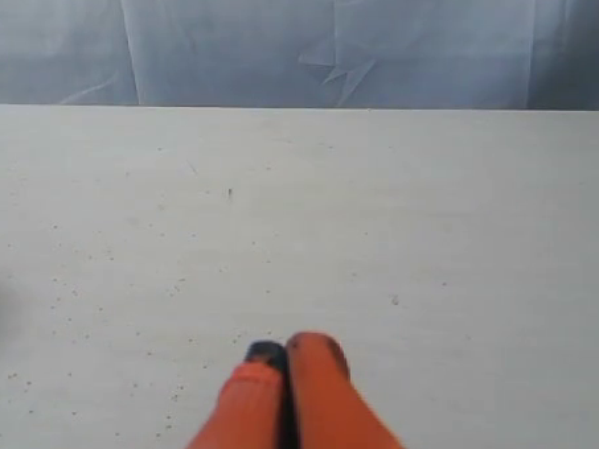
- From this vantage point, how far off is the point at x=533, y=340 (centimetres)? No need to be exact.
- 40 centimetres
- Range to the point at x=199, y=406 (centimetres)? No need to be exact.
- 35 centimetres
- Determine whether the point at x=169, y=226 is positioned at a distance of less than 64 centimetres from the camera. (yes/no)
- yes
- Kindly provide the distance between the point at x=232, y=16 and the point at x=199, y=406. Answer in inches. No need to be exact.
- 21 inches
